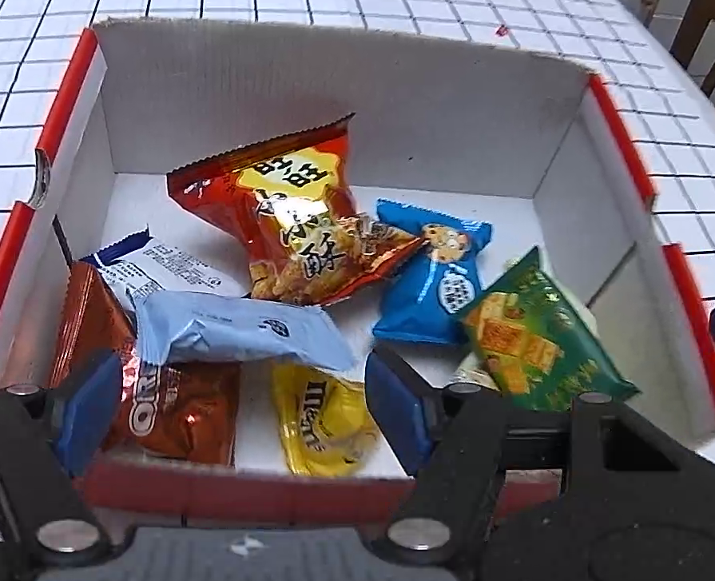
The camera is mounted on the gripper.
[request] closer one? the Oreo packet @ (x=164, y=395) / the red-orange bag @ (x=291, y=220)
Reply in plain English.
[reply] Comparing how far the Oreo packet @ (x=164, y=395) and the red-orange bag @ (x=291, y=220) are from the camera, the nearer is the Oreo packet.
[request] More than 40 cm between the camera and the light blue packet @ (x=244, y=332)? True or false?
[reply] false
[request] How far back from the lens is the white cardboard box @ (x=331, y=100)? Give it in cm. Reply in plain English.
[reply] From the lens, the white cardboard box @ (x=331, y=100) is about 31.3 cm away.
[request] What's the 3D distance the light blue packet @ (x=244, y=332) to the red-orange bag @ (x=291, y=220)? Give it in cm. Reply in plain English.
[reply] A string stretched from the light blue packet @ (x=244, y=332) to the red-orange bag @ (x=291, y=220) would measure 6.8 cm.
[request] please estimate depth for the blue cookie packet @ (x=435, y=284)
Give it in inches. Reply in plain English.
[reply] Relative to the camera, the blue cookie packet @ (x=435, y=284) sits at a depth of 11.7 in.
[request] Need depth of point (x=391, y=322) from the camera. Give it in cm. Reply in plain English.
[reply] The depth of point (x=391, y=322) is 29.9 cm.
